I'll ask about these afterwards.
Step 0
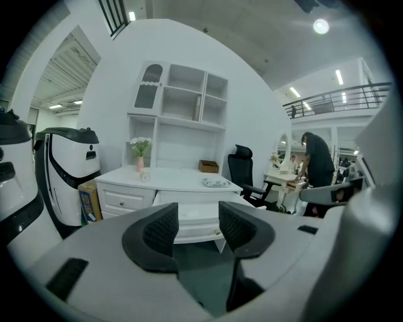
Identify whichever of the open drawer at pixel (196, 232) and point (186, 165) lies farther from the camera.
Between the open drawer at pixel (196, 232) and point (186, 165), the one lying at greater depth is point (186, 165).

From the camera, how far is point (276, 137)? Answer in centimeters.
The camera sees point (276, 137) at a depth of 150.0 cm.

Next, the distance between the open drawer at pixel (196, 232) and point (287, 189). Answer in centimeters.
The 3D distance between the open drawer at pixel (196, 232) and point (287, 189) comes to 155.0 cm.

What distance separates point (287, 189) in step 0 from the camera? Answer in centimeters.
The distance from the camera to point (287, 189) in step 0 comes out to 110.5 cm.

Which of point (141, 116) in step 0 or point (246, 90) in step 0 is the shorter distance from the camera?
Of point (141, 116) in step 0 and point (246, 90) in step 0, the one in front from the camera's view is point (141, 116) in step 0.

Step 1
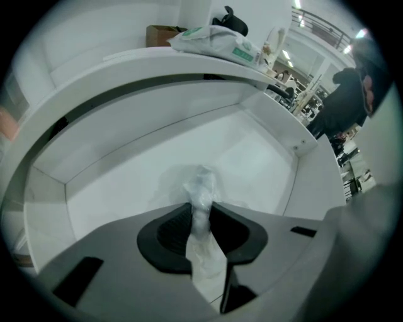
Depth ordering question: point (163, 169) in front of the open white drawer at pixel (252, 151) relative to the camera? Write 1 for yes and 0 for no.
1

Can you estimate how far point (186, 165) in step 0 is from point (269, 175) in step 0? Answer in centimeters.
The estimated distance from point (186, 165) in step 0 to point (269, 175) in step 0 is 137.0 cm.

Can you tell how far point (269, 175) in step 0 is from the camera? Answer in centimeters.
The range from the camera to point (269, 175) in step 0 is 137.4 cm.

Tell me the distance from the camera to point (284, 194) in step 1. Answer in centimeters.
Point (284, 194) in step 1 lies at roughly 14.9 cm from the camera.

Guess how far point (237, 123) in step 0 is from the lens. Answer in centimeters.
From the lens, point (237, 123) in step 0 is about 122.0 cm away.

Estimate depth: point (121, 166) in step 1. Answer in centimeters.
Relative to the camera, point (121, 166) in step 1 sits at a depth of 12.1 cm.

